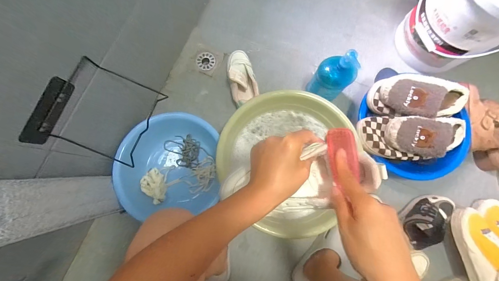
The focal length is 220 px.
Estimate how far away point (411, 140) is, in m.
0.602
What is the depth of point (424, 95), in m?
0.618
